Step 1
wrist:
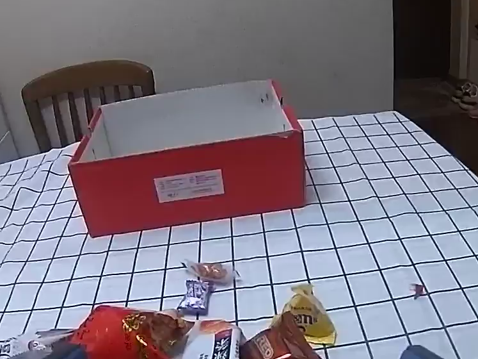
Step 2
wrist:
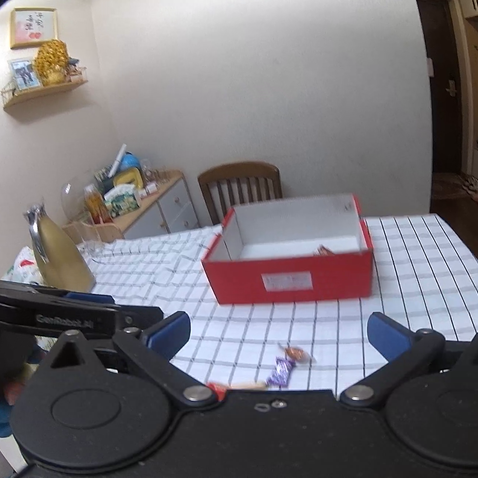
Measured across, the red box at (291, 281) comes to 11.1 inches.
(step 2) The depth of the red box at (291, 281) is 17.4 inches.
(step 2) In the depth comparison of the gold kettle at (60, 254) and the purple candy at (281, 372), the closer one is the purple candy.
